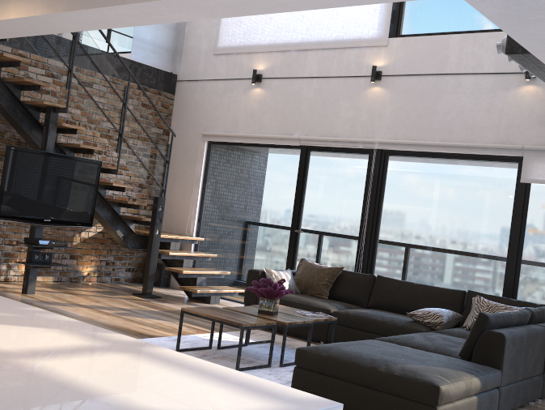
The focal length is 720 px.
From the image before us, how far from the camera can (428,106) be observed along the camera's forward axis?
774 cm

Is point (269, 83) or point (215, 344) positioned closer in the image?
point (215, 344)

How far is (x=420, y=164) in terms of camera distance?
7835mm

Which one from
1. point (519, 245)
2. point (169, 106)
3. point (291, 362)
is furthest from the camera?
point (169, 106)

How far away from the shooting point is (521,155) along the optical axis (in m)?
7.10

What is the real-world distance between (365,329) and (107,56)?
488cm

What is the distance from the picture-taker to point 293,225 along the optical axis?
28.6 ft

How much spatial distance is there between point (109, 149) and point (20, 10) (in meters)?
4.73

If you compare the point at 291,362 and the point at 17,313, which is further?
the point at 291,362

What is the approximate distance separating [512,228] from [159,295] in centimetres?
421

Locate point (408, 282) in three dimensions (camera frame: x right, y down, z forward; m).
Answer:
(1.36, 0.77, 7.23)

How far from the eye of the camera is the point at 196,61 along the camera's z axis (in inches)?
388

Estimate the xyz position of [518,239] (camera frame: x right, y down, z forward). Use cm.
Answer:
(240, 34, 711)

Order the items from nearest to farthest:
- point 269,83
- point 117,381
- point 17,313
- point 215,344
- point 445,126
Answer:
point 117,381 < point 17,313 < point 215,344 < point 445,126 < point 269,83

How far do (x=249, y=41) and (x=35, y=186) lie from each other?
3523mm

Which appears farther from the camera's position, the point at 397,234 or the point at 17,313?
the point at 397,234

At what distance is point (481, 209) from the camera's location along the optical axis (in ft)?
24.2

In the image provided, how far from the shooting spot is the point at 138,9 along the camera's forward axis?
4.00 metres

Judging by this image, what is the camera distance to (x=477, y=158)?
293 inches

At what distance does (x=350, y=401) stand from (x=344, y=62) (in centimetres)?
497

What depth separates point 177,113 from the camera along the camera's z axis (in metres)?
10.0

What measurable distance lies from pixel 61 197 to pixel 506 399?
485 centimetres

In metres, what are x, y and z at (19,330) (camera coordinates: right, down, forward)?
(-0.80, 0.40, 2.25)
